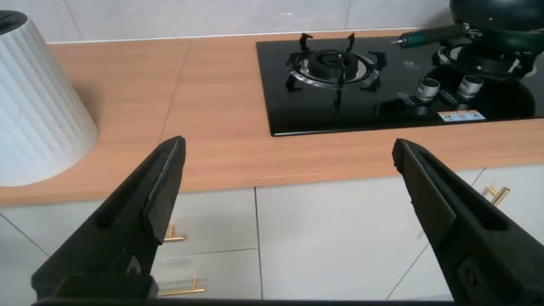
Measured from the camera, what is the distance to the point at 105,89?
60.0 centimetres

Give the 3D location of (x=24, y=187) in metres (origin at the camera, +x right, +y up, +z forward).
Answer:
(-0.357, -0.053, 0.400)

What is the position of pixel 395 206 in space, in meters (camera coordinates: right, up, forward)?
(0.240, -0.106, 0.528)

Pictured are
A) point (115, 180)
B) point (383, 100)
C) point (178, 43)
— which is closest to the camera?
point (115, 180)

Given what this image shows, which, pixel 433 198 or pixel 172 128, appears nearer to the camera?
pixel 433 198

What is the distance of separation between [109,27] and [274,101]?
0.553 m

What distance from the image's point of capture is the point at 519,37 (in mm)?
520

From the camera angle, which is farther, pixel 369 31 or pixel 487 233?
pixel 369 31

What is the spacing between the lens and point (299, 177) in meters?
0.429

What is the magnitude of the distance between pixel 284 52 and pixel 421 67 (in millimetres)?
329

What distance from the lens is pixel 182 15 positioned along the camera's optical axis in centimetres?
75.4

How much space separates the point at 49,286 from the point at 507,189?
0.647 meters

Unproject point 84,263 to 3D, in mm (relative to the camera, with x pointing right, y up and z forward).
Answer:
(-44, -27, 66)

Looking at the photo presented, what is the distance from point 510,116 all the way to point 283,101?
1.429 feet

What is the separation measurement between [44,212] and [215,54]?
1.614 feet

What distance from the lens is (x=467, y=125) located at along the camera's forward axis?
507 mm

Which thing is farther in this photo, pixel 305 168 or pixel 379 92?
pixel 379 92

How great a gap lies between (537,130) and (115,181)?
732mm

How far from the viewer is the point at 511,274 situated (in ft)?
0.210

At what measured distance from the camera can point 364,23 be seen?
819 millimetres

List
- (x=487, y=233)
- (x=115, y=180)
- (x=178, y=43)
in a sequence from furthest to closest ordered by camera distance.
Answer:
(x=178, y=43), (x=115, y=180), (x=487, y=233)

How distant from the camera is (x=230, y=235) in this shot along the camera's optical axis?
21.62 inches

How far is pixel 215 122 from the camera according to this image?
51.8cm
